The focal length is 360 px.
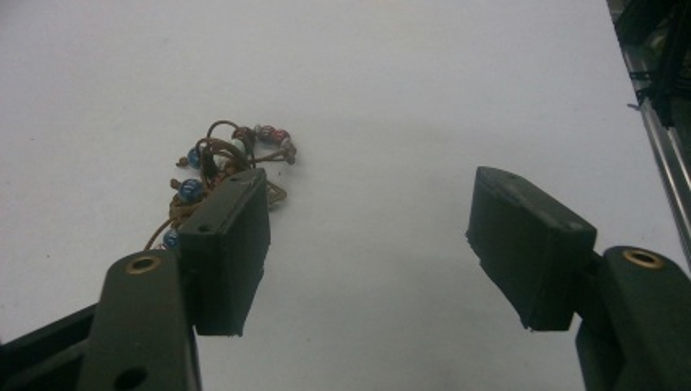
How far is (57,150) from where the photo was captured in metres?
0.163

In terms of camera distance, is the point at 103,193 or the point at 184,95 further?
the point at 184,95

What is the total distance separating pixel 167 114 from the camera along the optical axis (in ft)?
0.565

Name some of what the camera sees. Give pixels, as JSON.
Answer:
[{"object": "beaded cord", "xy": [220, 153]}]

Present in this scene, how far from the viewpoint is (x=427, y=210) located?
0.465 feet

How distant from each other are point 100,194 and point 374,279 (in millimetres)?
121

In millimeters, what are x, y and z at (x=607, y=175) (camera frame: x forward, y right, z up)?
(147, 110, 8)

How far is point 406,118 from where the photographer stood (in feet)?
0.546

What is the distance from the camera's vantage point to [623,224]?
136 mm

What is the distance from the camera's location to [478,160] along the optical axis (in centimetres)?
15.3

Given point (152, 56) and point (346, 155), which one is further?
point (152, 56)

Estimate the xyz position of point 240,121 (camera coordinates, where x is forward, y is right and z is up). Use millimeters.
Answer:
(169, -50, 35)

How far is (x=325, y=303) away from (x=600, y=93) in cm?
16.3

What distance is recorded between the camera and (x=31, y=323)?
0.408 feet

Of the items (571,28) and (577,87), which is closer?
(577,87)

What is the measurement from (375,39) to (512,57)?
7.3cm

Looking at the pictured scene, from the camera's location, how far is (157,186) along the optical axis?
0.497 feet

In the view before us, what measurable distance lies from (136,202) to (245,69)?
0.286ft
